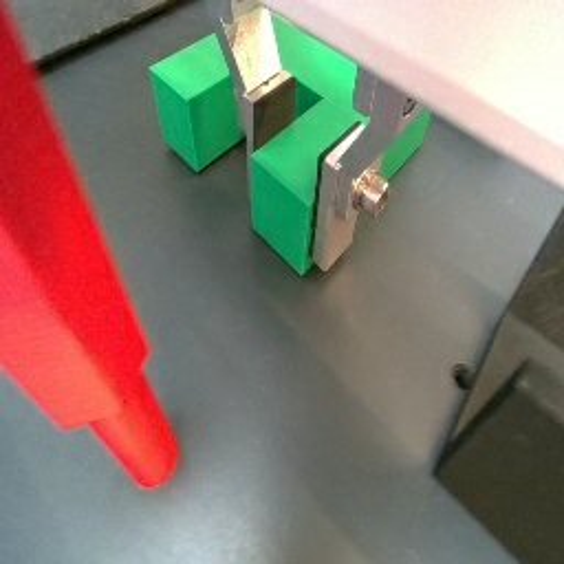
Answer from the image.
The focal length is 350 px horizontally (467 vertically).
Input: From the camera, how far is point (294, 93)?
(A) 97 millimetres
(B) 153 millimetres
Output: B
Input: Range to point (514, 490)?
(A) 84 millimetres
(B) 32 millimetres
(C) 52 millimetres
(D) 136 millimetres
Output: A
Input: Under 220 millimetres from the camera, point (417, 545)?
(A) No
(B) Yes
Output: B
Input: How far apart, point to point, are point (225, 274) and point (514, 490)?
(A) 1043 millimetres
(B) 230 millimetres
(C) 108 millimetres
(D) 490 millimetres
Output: C
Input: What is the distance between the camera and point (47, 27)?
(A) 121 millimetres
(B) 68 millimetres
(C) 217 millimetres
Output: C
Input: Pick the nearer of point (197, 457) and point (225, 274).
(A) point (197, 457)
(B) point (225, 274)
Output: A
